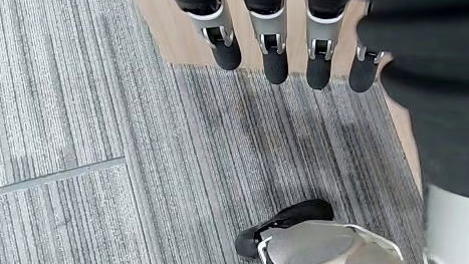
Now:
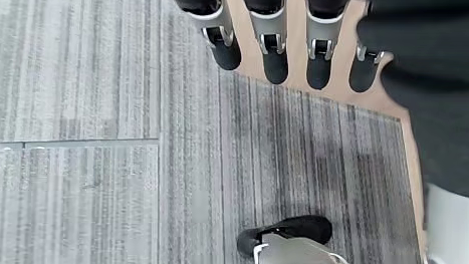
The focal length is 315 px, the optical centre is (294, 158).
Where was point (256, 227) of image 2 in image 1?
[252, 226]
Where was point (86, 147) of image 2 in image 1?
[46, 182]
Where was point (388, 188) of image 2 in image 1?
[380, 153]
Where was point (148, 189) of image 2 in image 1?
[126, 213]
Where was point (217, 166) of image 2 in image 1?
[195, 171]
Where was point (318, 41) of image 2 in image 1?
on the gripper
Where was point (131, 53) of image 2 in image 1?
[70, 69]
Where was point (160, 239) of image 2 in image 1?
[152, 263]
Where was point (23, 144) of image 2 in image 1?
out of view
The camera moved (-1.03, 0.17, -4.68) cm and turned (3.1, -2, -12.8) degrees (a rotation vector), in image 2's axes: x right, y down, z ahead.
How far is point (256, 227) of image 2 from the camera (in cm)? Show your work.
In image 1: (252, 226)
Lens distortion: small
With the camera's turn undone = (252, 226) rotated by (-3.1, 2, 12.8) degrees = (247, 234)
Disparity in x = 247 - 256 = -9 px, too small to triangulate
Depth ≈ 60.7 cm
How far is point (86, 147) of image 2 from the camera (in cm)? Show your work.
In image 1: (46, 182)
Lens distortion: small
With the camera's turn undone = (46, 182) rotated by (-3.1, 2, 12.8) degrees = (62, 145)
Disparity in x = 62 - 86 = -24 px
Pixels from centre = 62 - 294 = -232 px
Depth = (focal length · move right - pixels from centre · move ahead) / disparity = (315 · (-1.03) - (-232) · (-4.68)) / (-24) = (-324.45 - 1085.76) / (-24) = -1410.21 / (-24) = 58.8 cm
